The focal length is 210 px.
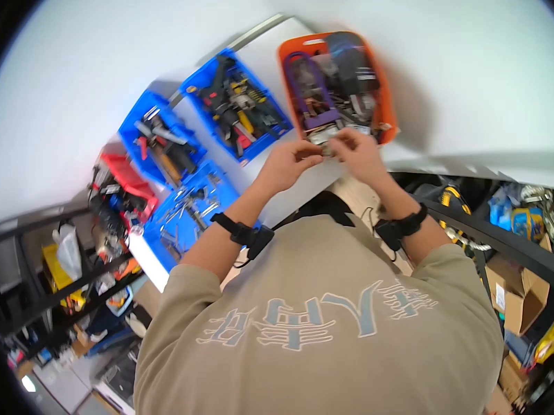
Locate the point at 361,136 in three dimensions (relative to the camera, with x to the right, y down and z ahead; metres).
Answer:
(0.155, -0.132, 0.357)

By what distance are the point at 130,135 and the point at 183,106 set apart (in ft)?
0.752

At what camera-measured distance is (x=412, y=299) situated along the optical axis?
19.8 centimetres

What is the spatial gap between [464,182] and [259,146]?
2.593 ft

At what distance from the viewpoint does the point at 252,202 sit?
0.377 meters

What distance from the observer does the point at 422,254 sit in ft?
1.089

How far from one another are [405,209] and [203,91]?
615mm

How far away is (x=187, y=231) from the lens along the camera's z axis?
74.8 centimetres

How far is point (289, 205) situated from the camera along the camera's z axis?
2.279 feet

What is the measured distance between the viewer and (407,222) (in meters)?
0.341

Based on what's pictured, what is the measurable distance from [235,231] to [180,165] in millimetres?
425

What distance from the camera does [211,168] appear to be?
685mm

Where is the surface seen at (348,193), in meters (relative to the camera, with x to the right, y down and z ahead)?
(0.491, -0.099, 1.419)

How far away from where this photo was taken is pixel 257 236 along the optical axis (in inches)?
15.87

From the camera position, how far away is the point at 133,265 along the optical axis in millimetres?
985

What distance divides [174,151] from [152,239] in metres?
0.354

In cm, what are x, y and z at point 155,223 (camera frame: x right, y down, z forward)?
(-48.0, 6.2, 74.2)

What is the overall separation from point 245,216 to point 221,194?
1.193 feet
